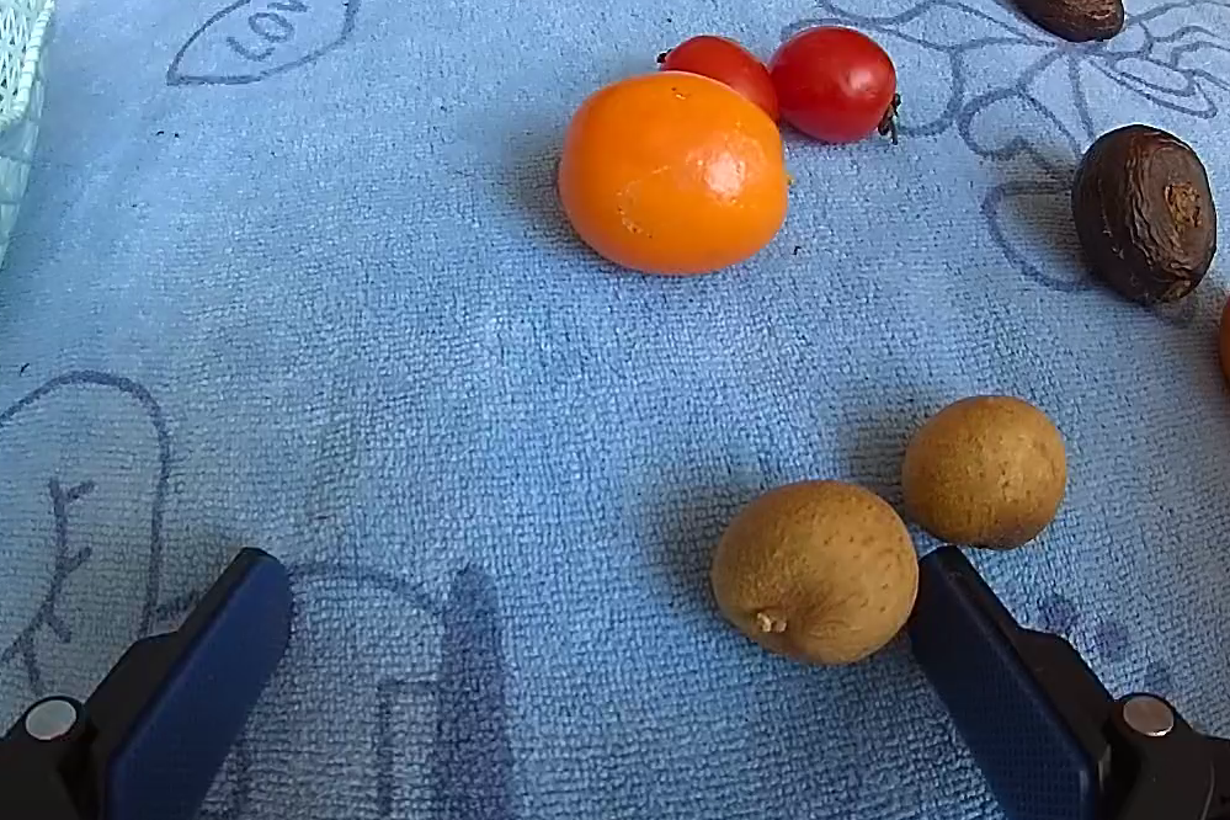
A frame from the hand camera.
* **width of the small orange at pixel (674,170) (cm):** 3.9
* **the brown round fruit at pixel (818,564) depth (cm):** 9.0
